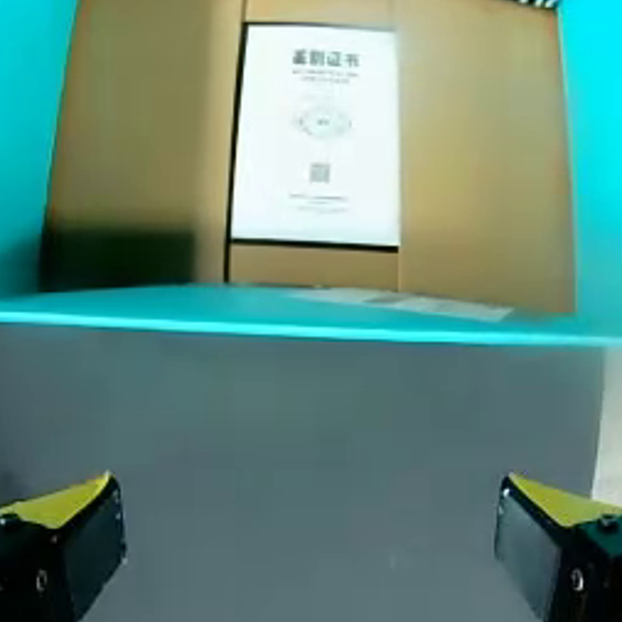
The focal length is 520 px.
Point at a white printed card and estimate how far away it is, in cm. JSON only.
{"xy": [318, 136], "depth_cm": 34.6}
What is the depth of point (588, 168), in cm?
32.5
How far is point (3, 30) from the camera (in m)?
0.244
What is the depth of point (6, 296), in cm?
28.9
